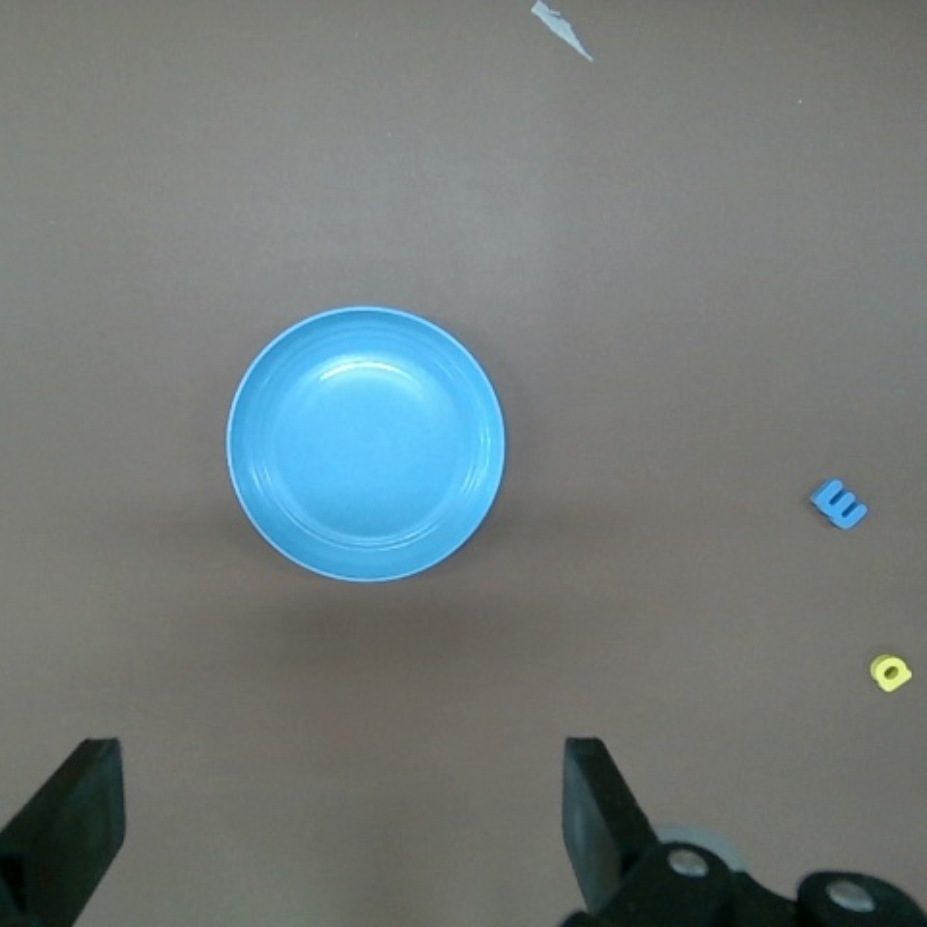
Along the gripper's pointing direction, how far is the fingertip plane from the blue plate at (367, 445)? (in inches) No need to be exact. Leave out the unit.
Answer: 15
